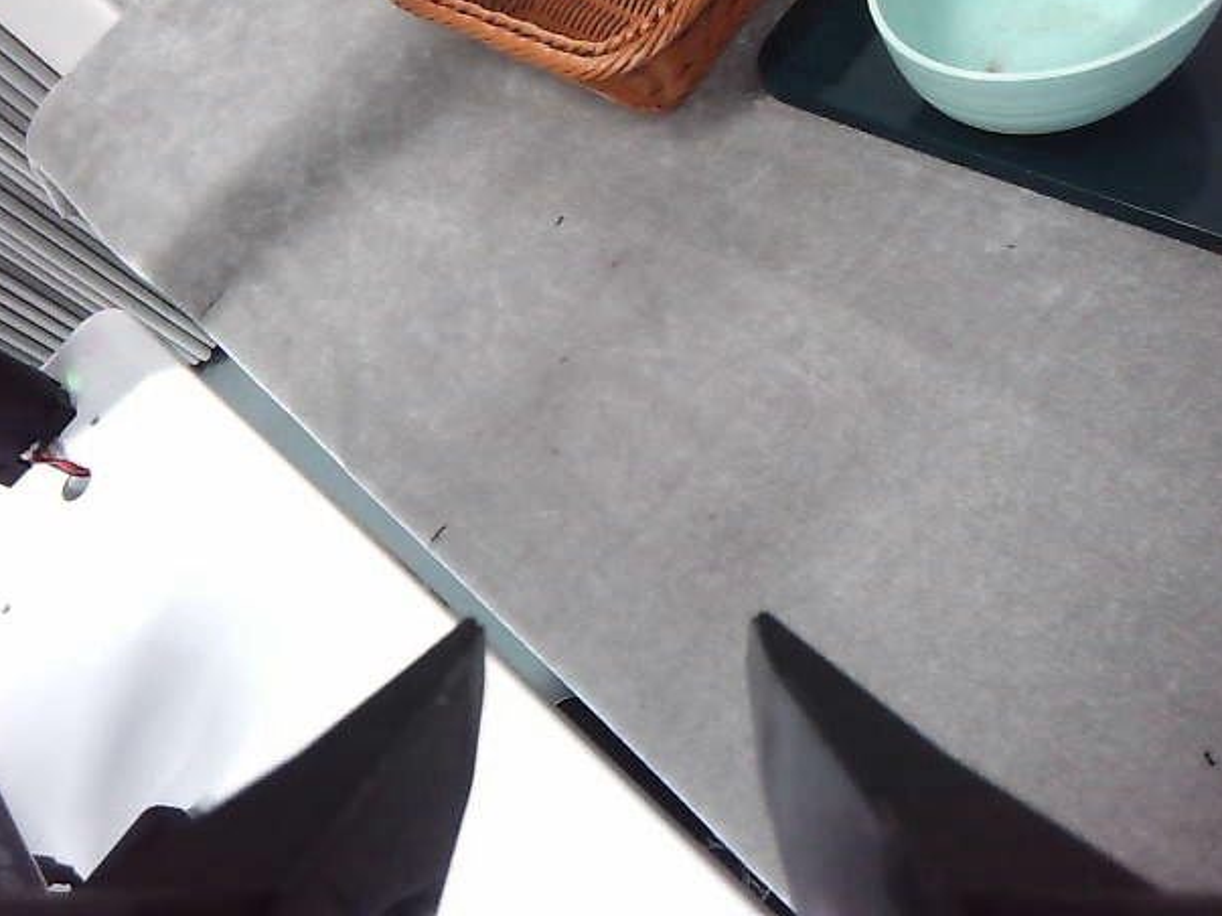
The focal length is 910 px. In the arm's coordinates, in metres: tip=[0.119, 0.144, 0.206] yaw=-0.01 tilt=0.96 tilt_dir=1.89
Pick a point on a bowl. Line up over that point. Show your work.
Bowl: pixel (1042, 27)
Spot straight below the gripper: (878, 817)
Offset right in the image: about 0.105 m
Offset up in the image: about 0.285 m
Image right, in the arm's axes = (cos(yaw), sin(yaw)) = (cos(-0.01), sin(-0.01)) = (1.000, -0.010)
Image up, in the arm's axes = (-sin(yaw), cos(yaw)) = (0.010, 1.000)
Move = offset right * image right + offset up * image up = 0.105 * (1.000, -0.010) + 0.285 * (0.010, 1.000) = (0.108, 0.284) m
Target = tip + move = (0.119, 0.144) + (0.108, 0.284) = (0.227, 0.428) m
Length of the move = sqrt(0.108^2 + 0.284^2) = 0.304 m
Lined up before moving (within 0.02 m)? 0.304 >= 0.02, so no
